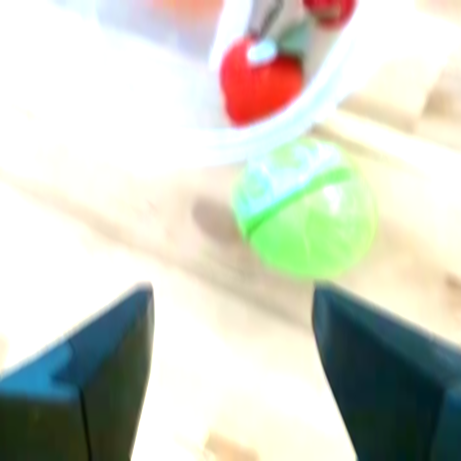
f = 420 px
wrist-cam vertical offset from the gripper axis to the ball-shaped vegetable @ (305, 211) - up by 1.2 cm
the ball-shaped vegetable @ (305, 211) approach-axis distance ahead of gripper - 4.1 cm
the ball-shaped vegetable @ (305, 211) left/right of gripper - right
